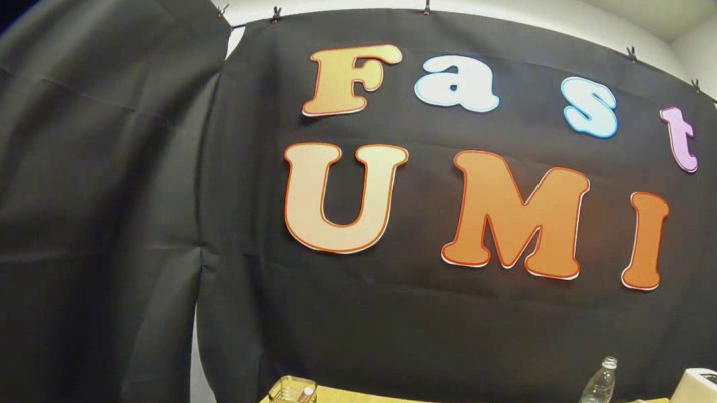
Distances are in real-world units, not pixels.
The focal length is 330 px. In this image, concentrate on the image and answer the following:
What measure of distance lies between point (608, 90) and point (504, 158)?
0.515m

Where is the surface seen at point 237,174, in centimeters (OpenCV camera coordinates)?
(-34.0, -9.7, 86.5)

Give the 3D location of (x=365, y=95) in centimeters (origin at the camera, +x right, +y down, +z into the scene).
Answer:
(1.6, -34.8, 87.9)

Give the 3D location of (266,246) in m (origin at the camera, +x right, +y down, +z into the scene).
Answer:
(-0.254, 0.131, 0.849)

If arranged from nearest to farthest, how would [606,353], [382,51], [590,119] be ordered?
[606,353] < [590,119] < [382,51]

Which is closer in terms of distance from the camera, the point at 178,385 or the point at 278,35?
the point at 178,385

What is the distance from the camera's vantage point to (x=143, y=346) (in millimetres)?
562

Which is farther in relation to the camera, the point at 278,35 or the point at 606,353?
the point at 278,35

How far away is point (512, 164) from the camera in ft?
2.478

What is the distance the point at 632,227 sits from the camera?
641 mm

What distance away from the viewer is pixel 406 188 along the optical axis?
791 mm

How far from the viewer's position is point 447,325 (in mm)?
719

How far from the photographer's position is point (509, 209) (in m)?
0.730

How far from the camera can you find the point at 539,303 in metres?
0.670

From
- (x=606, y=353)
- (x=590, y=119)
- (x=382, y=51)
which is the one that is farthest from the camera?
(x=382, y=51)

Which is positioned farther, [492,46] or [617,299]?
[492,46]

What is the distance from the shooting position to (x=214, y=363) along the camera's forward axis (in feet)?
2.339

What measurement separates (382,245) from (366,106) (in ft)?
1.437

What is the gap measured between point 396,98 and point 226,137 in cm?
49.2

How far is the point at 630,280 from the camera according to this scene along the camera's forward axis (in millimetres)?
622

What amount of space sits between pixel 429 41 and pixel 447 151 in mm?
463

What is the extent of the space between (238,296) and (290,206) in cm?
31.6

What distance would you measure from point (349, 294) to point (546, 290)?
506 millimetres
